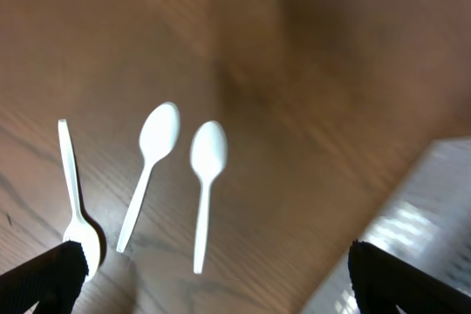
<question>Are my fingertips within 100 mm of the white spoon near <81, 234>?</question>
<answer>No.</answer>
